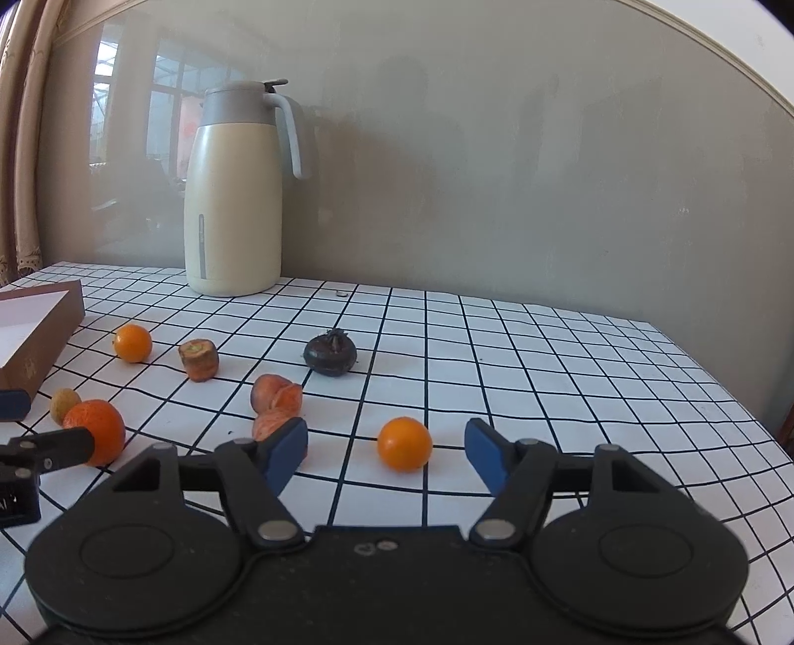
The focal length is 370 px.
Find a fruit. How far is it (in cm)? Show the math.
Location: (403, 439)
Edges: (377, 444), (431, 444)
Size in the image = 431 - 377 = 54 px
True size ≈ 3.1 cm
Distance from the camera = focal length × true size / size in the image = 370 × 3.1 / 54 = 21.2 cm
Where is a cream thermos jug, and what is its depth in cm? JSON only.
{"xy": [232, 186], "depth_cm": 38.4}
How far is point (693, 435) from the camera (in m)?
0.241
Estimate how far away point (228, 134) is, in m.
0.360
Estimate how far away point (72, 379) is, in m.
0.234
